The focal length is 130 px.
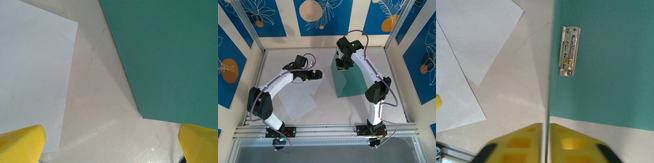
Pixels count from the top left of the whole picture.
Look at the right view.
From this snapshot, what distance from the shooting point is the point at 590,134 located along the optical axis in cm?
31.6

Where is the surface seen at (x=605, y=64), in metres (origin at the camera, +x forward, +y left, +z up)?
(0.266, -0.122, 0.033)

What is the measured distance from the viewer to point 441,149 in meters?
0.425

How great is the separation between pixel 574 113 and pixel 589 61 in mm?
122

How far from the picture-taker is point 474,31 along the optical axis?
0.975ft

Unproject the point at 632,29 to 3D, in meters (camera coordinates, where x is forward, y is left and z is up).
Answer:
(0.242, -0.162, 0.095)

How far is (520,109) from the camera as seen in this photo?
13.05 inches

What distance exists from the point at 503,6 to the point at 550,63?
0.150 meters

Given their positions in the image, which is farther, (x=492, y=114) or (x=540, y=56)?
(x=492, y=114)

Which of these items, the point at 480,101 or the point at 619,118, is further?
the point at 480,101

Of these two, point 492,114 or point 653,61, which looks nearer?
point 653,61

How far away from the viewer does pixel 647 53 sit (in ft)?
0.814

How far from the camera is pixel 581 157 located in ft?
0.192

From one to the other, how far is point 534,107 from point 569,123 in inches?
3.66

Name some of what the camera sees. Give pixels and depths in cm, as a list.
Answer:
- folder (606, 85): 27.7 cm

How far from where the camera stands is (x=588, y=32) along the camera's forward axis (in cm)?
25.6

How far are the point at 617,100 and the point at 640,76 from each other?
0.063 m

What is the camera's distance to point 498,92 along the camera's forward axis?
330 millimetres
